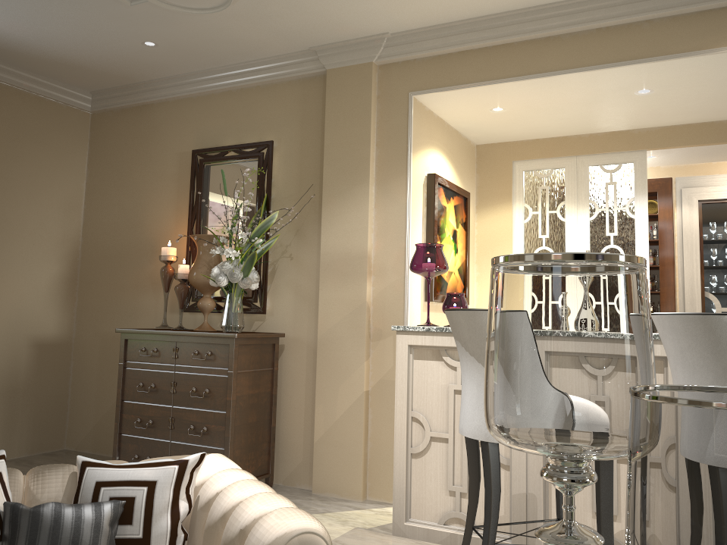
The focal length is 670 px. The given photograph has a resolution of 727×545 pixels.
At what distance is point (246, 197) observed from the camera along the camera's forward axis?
3.91 metres

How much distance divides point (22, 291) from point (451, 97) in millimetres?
2844

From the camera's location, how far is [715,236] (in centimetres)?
513

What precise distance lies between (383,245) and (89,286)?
7.14 ft

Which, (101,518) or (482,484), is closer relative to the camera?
(101,518)

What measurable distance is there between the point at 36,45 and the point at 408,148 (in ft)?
7.19

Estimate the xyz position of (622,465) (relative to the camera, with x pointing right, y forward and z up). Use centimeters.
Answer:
(95, 250, -71)

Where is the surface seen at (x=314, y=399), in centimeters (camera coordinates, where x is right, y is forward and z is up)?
(-26, 360, -67)

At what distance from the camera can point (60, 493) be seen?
145 cm

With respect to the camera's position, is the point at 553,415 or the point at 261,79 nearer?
the point at 553,415

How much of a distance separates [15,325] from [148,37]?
1.94 meters

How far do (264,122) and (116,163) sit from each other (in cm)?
120

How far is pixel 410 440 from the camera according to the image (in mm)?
2881

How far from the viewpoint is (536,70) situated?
10.4 ft

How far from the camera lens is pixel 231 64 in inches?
156

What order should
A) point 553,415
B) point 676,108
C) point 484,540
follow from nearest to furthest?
point 553,415, point 484,540, point 676,108

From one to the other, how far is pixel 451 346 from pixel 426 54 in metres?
1.55

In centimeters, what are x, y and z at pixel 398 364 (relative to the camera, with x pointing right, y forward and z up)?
(15, 291, -39)

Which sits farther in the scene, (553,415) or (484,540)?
(484,540)

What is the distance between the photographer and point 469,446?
228 centimetres

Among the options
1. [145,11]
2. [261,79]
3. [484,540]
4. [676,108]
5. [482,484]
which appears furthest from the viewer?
[261,79]

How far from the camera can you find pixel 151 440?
3.52 metres

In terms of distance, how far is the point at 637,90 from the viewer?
131 inches
